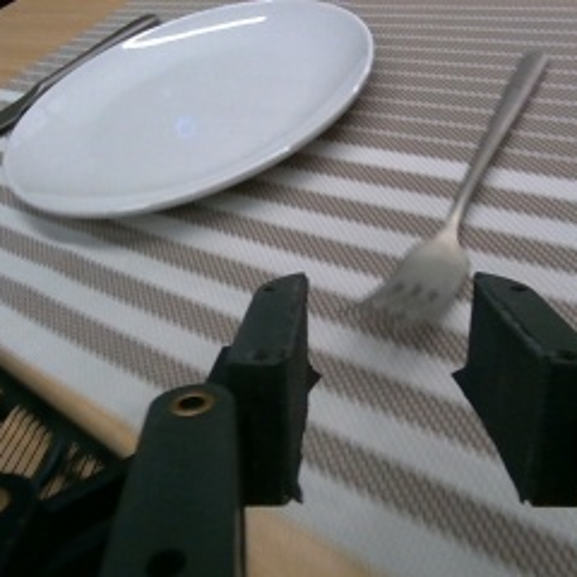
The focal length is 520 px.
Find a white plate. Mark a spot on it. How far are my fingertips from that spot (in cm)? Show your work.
Where the fingertips would meet: pixel (386, 328), depth ≈ 11.2 cm
White plate: pixel (205, 99), depth ≈ 29.3 cm
Ahead = object depth - fingertip depth = 29.3 - 11.2 = 18.1 cm
Right of the fingertips ≈ -8.7 cm
Down from the fingertips ≈ -11.5 cm
Distance = √(ahead² + right² + down²) = √(18.1² + (-8.7)² + (-11.5)²) = 23.1 cm
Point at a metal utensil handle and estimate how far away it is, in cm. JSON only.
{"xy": [527, 73], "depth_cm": 24.6}
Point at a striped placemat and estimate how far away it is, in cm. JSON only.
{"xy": [111, 299], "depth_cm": 20.5}
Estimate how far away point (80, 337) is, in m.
0.195
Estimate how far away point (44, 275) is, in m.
0.225
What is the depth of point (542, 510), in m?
0.124
